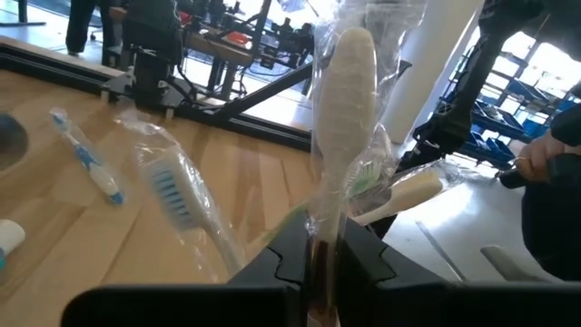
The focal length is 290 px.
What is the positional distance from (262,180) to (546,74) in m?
5.699

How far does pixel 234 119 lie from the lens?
56.8 cm

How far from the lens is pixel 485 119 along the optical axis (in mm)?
4441

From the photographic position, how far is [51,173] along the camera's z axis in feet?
0.976

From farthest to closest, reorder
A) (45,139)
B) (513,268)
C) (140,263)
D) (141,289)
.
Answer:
(513,268) > (45,139) > (140,263) > (141,289)

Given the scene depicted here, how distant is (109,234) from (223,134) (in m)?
0.307

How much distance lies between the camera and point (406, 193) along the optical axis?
0.175m

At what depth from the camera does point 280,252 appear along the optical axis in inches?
2.76

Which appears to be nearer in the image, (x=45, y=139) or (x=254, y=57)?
(x=45, y=139)

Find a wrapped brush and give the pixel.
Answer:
(343, 100)

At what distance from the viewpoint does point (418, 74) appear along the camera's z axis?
12.595 feet

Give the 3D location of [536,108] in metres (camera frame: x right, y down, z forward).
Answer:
(3.763, -0.891, 4.486)

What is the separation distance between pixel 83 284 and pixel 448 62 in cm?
445.7

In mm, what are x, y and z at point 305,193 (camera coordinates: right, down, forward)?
(20, 42, 444)

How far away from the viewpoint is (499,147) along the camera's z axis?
440.8 cm

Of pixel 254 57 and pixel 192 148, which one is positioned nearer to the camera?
pixel 192 148

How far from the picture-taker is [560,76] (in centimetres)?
435.8

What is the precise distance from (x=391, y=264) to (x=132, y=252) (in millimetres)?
247
